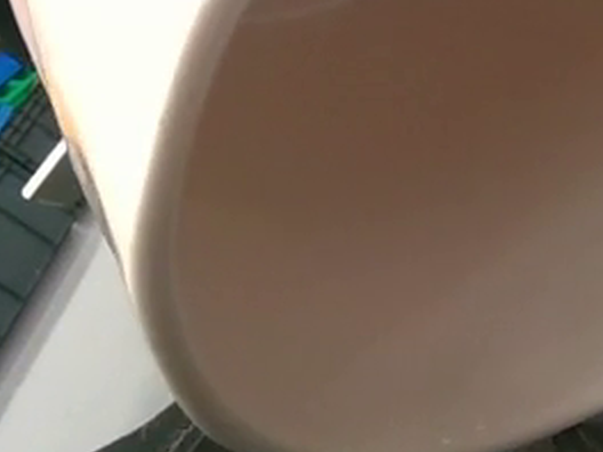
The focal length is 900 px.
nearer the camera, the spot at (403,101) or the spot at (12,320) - the spot at (403,101)
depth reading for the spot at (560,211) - 13 centimeters
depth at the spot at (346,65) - 14 centimeters
